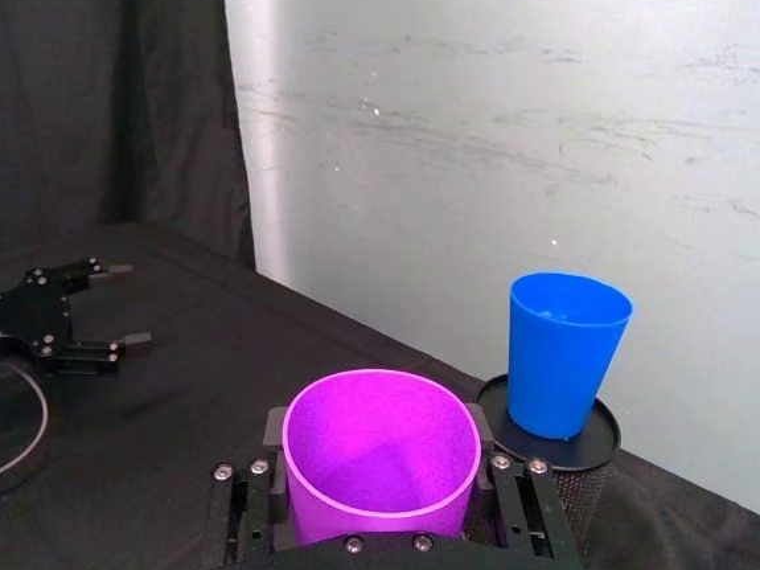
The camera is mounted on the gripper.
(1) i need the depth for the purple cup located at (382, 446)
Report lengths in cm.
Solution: It's 16.5 cm away.
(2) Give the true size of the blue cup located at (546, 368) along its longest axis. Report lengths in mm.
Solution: Maybe 96 mm.
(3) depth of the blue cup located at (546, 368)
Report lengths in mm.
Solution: About 278 mm from the camera.
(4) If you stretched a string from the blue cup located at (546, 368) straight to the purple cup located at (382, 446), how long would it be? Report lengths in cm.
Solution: It's about 14.9 cm.
